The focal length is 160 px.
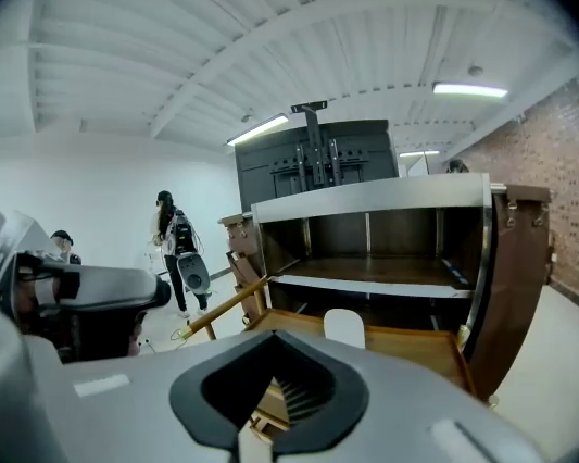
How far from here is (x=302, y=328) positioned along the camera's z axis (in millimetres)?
484

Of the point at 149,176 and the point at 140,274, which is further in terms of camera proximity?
the point at 149,176

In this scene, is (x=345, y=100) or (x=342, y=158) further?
(x=345, y=100)

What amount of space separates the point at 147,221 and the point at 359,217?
2.966 m

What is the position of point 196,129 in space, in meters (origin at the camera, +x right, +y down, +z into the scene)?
(-1.767, -2.026, 2.671)

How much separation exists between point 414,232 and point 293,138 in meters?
1.012

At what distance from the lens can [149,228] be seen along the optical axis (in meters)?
2.158

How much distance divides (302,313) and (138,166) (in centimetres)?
316.8

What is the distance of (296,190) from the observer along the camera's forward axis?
3.853 ft

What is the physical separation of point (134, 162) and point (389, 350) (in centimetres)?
348.9

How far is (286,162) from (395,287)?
100.4 centimetres

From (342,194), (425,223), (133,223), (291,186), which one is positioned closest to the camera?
(342,194)

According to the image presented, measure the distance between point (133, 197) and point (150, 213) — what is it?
0.391 metres

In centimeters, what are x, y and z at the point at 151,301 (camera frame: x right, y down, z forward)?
(-10.3, 5.1, 9.2)

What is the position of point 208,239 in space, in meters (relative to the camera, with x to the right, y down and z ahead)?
(-1.743, 0.155, 3.262)

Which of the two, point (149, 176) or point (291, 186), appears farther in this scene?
point (149, 176)

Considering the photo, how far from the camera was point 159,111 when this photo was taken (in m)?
1.746

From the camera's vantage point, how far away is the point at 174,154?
259.6 cm

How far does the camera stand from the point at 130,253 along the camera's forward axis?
1.845 metres

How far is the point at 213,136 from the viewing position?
3.102 meters

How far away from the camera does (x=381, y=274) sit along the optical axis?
54.8 cm

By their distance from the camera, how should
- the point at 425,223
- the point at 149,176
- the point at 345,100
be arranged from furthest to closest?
the point at 345,100
the point at 149,176
the point at 425,223

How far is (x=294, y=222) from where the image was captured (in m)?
0.957
